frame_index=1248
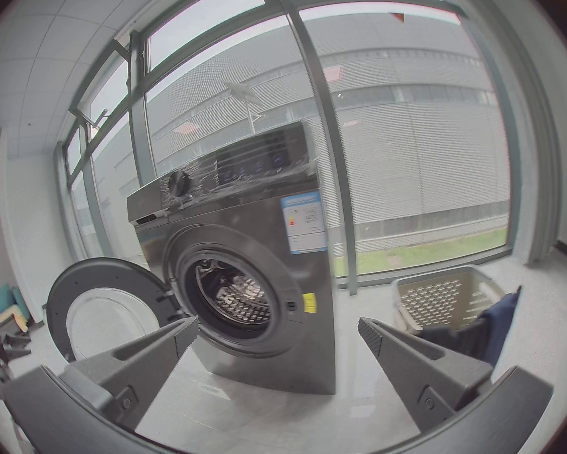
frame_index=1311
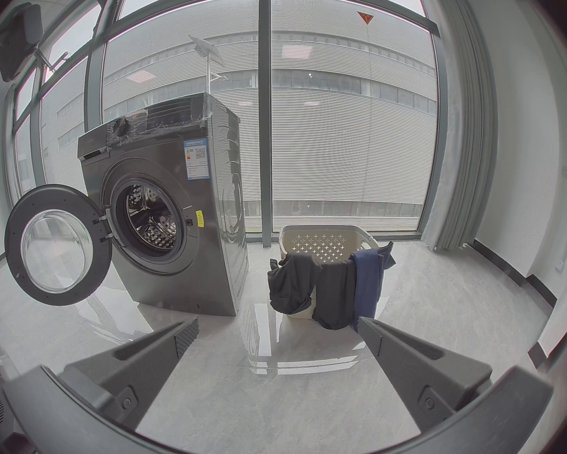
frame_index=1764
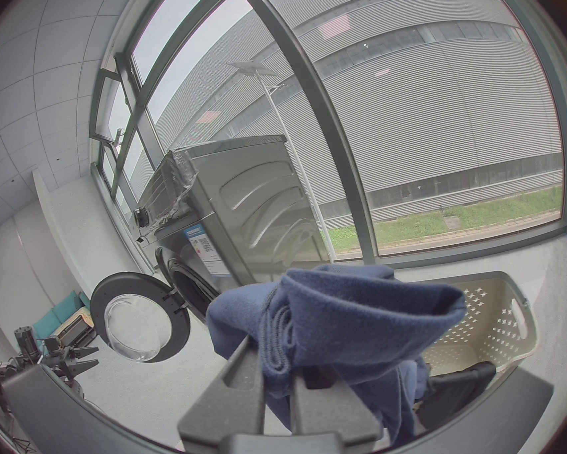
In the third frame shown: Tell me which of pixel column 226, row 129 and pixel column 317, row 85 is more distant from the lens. Pixel column 226, row 129.
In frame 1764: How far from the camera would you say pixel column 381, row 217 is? Approximately 34.7 inches.
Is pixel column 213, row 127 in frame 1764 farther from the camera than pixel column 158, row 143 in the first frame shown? No.
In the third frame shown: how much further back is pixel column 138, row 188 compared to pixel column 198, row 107 Approximately 37.7 inches.
